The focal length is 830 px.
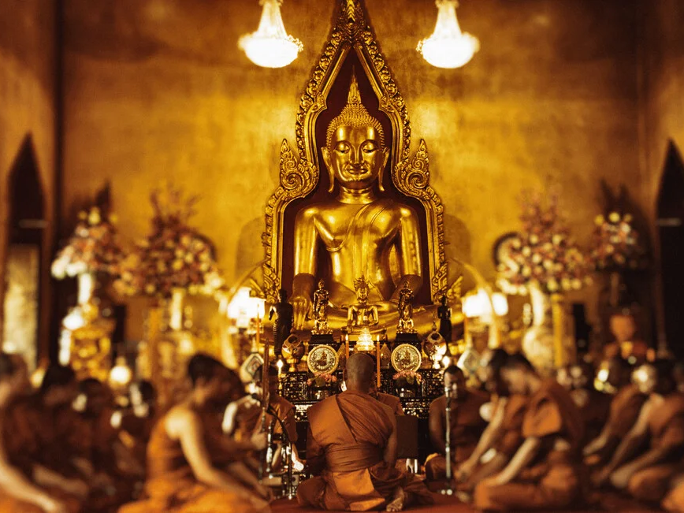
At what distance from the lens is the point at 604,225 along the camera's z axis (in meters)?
7.06

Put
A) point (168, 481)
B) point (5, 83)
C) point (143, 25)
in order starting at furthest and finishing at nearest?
point (143, 25) > point (5, 83) > point (168, 481)

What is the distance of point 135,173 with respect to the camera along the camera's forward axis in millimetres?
7171

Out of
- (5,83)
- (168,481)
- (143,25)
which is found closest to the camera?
(168,481)

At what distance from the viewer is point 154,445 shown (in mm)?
4840

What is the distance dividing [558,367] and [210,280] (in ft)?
9.66

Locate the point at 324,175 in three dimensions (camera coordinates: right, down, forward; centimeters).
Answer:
(-17, -77, 789)

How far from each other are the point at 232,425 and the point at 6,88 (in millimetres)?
3027

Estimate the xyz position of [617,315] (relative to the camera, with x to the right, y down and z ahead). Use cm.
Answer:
(225, 48, 672)

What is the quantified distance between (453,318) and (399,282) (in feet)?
2.29

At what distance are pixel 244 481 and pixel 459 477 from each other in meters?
1.43

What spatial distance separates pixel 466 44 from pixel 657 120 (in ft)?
5.87

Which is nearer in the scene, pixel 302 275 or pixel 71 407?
pixel 71 407

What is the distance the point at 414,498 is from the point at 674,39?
4258 millimetres

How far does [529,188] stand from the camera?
740cm

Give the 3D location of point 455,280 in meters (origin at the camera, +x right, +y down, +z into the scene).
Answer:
(1.03, 0.22, 7.44)

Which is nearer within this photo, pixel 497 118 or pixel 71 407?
pixel 71 407

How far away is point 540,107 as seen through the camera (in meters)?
7.50

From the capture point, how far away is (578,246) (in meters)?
7.15

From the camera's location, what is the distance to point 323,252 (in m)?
7.78

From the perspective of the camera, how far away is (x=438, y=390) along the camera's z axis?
6420mm

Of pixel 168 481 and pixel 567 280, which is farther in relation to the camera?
pixel 567 280

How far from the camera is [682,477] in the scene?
5.03 m
